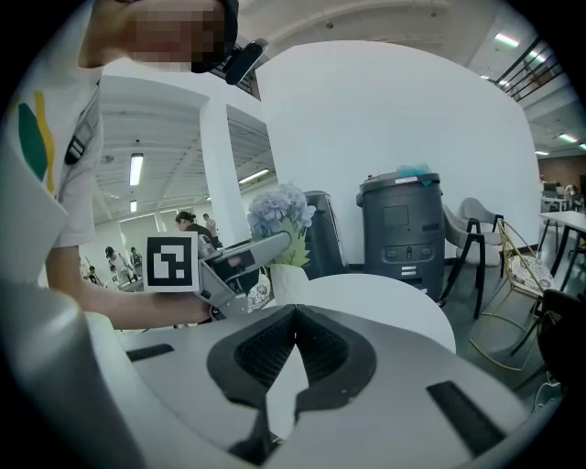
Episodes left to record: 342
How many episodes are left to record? 342 episodes
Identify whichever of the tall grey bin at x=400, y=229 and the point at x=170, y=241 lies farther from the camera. the tall grey bin at x=400, y=229
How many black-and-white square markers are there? There is one black-and-white square marker.
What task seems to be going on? Handling flowers in a vase
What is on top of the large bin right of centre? It is a crumpled blue item that looks like a plastic bag or cloth.
